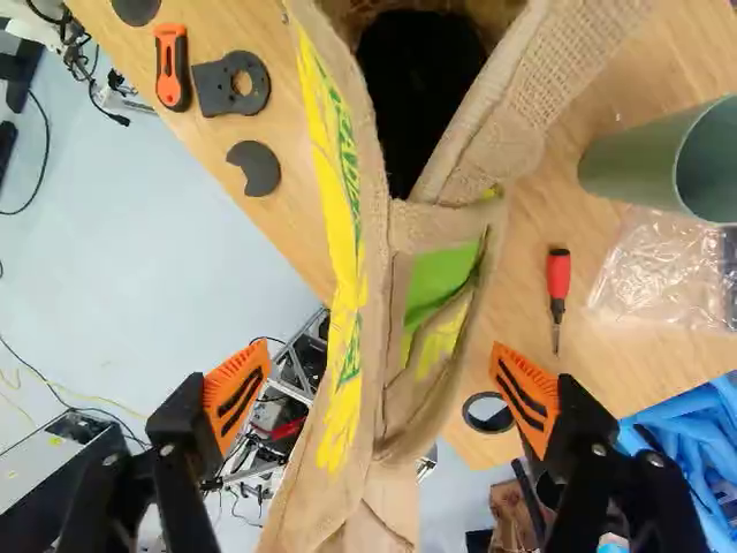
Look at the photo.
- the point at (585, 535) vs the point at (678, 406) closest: the point at (585, 535)
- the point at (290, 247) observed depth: 44.9 centimeters
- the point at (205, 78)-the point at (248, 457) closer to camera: the point at (205, 78)
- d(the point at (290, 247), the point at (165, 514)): 39.8 centimeters
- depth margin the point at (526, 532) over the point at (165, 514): 117.6 centimeters
